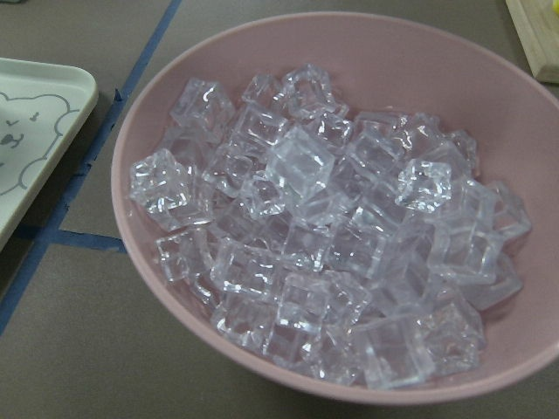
Guess how far point (101, 196) is from the lens.
Answer: 27.0 cm.
Measured from the camera, is point (277, 71) farther than point (183, 197)? True or false?
Answer: True.
What's the range from the camera to point (226, 311)?
Answer: 15.9 cm.
Depth reading at point (356, 35)?
Answer: 23.2 cm.
Point (170, 271) is how far from the camera?
Answer: 15.5 cm.
Camera-to-point (221, 313) range?
Answer: 15.7 cm.
Distance between point (221, 313) and point (101, 196) please
Answer: 15.6 cm.
